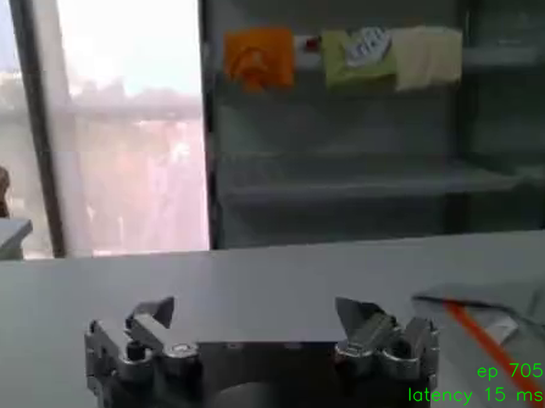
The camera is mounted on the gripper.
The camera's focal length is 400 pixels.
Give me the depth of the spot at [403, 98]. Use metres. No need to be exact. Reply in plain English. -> The camera sees the spot at [403, 98] at a depth of 1.54 m.
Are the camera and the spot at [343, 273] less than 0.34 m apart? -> No.
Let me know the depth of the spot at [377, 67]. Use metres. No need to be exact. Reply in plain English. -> As far as I can tell, the spot at [377, 67] is 1.10 m from the camera.
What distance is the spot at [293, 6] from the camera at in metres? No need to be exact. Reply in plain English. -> The distance between the camera and the spot at [293, 6] comes out to 1.42 m.
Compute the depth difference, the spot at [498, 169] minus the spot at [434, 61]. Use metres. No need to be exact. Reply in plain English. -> Taking the spot at [434, 61] as the reference, the spot at [498, 169] is farther away by 0.24 m.
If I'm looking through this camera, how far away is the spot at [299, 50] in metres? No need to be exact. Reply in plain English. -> The distance between the camera and the spot at [299, 50] comes out to 1.12 m.
